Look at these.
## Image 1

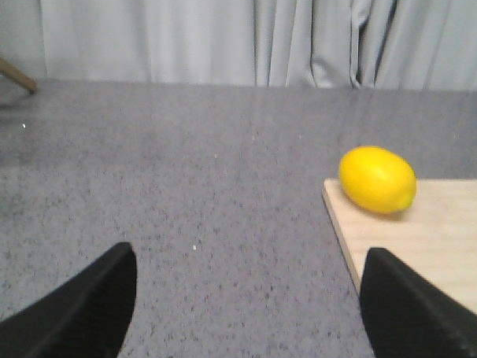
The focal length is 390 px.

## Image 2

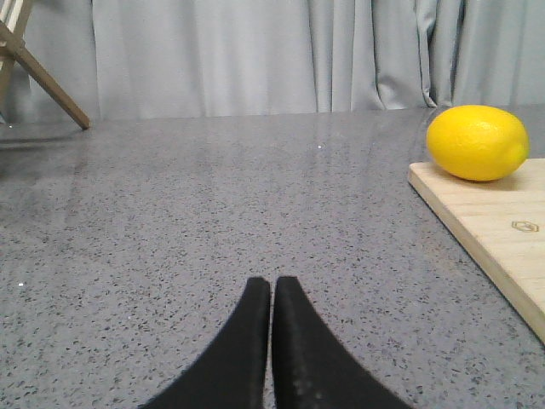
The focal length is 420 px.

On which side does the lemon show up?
Right

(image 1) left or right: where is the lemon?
Right

